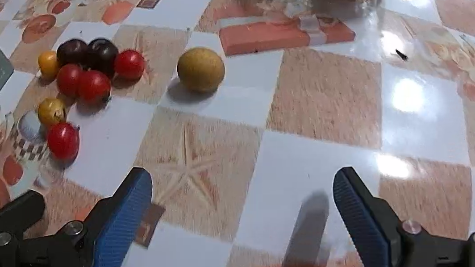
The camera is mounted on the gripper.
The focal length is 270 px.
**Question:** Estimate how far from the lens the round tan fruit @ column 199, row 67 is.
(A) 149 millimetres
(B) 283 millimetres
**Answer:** A

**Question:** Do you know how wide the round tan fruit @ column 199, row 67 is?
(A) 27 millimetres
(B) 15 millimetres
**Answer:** A

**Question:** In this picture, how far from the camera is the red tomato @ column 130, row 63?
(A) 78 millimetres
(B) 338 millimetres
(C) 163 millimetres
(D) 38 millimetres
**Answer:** C

